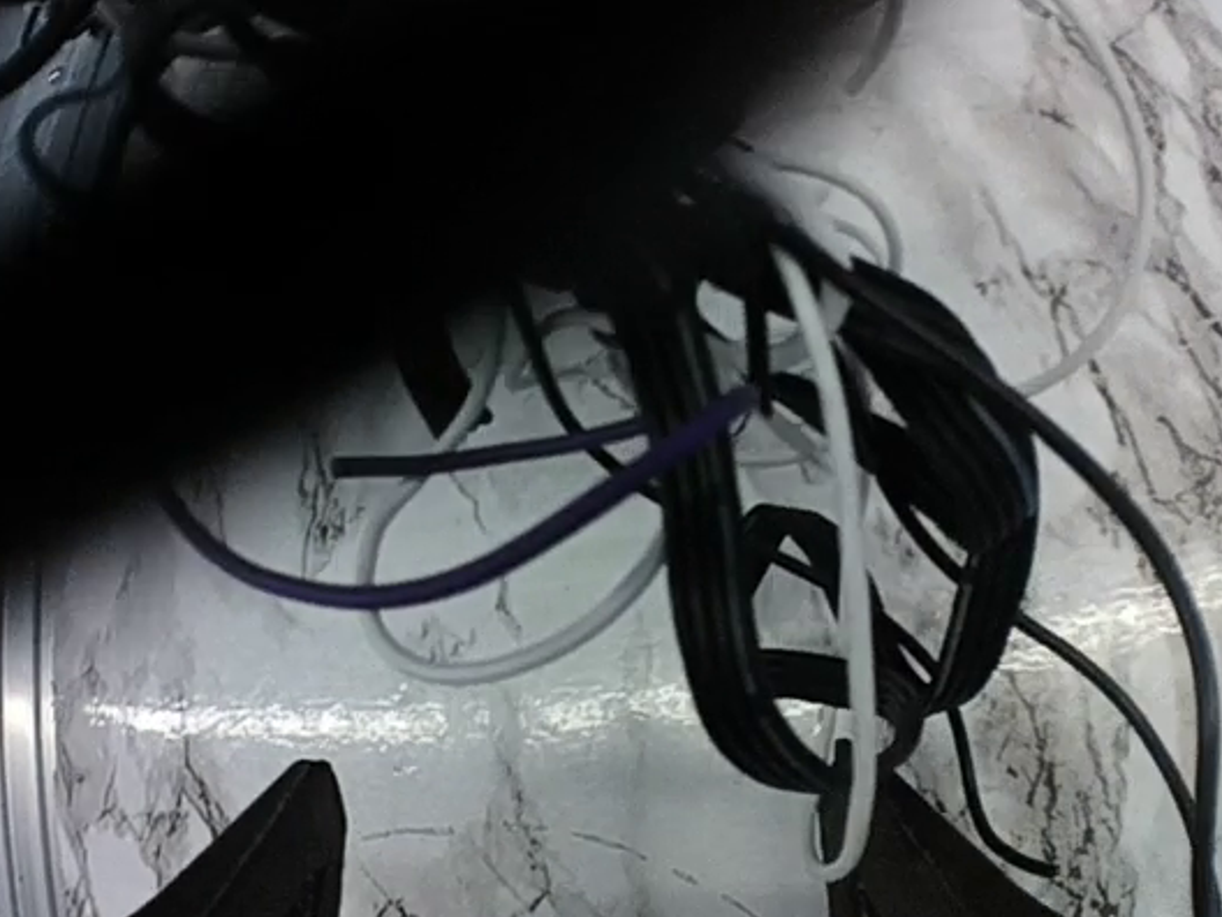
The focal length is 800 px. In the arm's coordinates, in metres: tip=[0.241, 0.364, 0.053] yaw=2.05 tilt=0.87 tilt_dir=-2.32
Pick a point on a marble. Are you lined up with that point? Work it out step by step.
Marble: pixel (554, 811)
Spot straight below the gripper: (672, 768)
Gap right in the picture: about -0.023 m
Gap up in the picture: about -0.009 m
Picture right, in the arm's axes = (cos(yaw), sin(yaw)) = (cos(2.05), sin(2.05)) = (-0.461, 0.887)
Picture up, in the arm's axes = (-sin(yaw), cos(yaw)) = (-0.887, -0.461)
Move = gap right * picture right + gap up * picture up = -0.023 * (-0.461, 0.887) + (-0.009) * (-0.887, -0.461) = (0.019, -0.016) m
New position = tip + move = (0.241, 0.364) + (0.019, -0.016) = (0.260, 0.348) m
Length of the move = sqrt(0.019^2 + (-0.016)^2) = 0.025 m
Lined up (within 0.02 m)? 0.025 >= 0.02, so no
